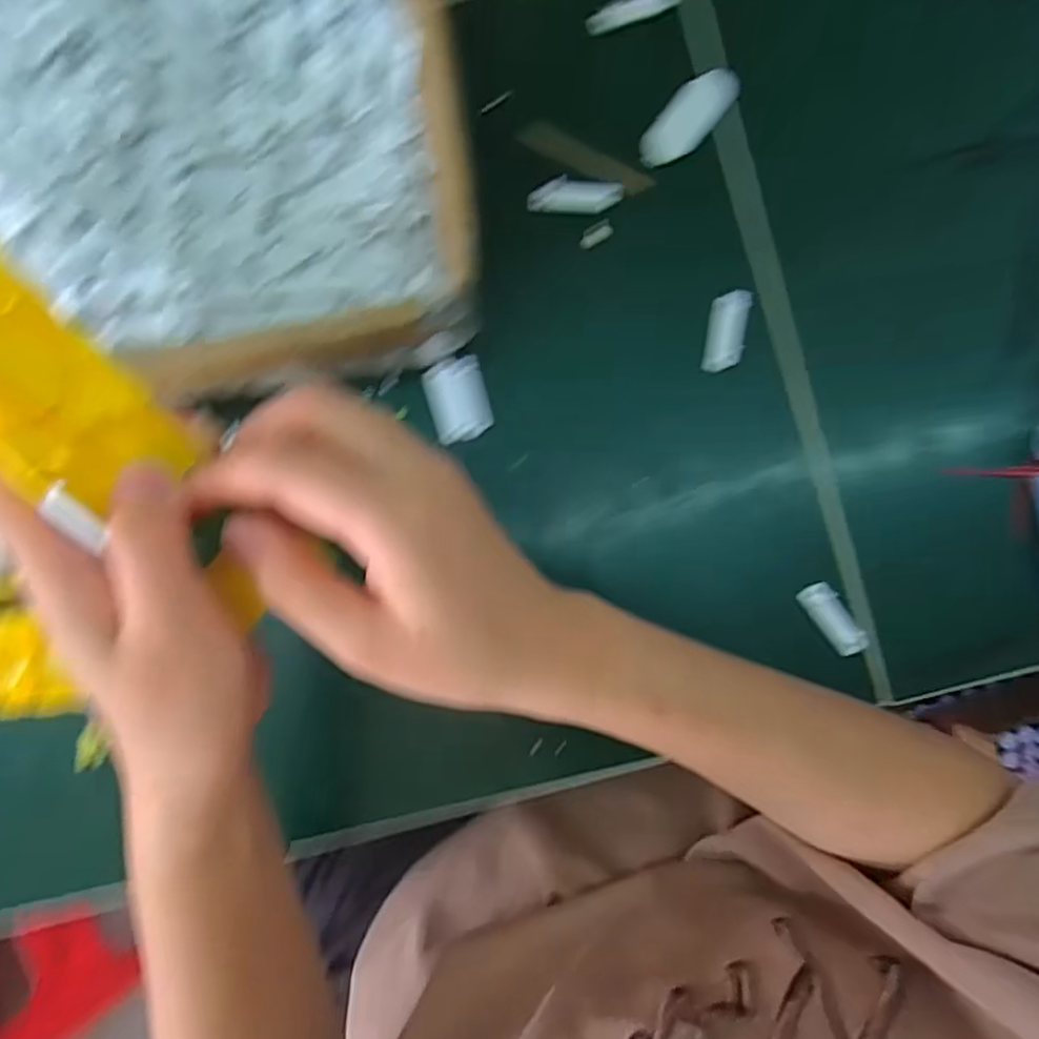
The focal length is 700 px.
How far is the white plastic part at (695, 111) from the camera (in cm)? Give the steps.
Opposite edges: (729, 69), (647, 167)
Real size ~ 6.4 cm
Size in pixels = sqrt((729 - 647)**2 + (167 - 69)**2) = 128 px
Depth = focal length * real size / size in pixels = 700 * 6.4 / 128 = 35.0 cm
